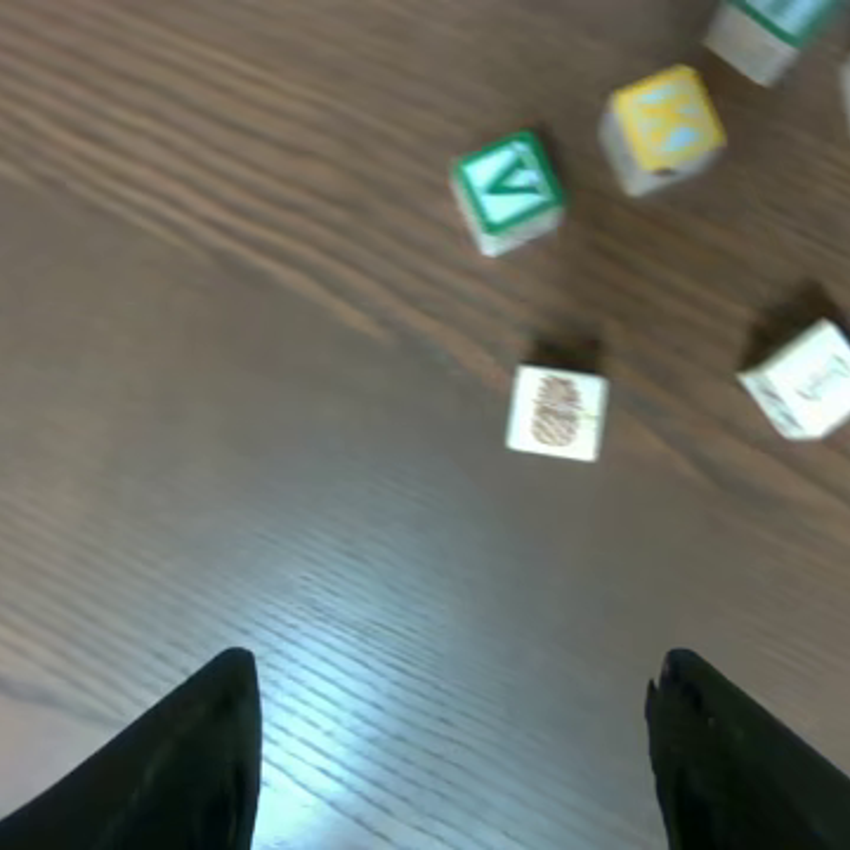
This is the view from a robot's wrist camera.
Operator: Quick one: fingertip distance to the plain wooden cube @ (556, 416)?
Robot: 18.0 cm
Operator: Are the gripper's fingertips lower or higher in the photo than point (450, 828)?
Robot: higher
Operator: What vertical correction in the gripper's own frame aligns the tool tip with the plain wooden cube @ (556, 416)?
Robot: down: 4.3 cm
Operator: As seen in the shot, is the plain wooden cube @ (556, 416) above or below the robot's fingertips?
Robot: above
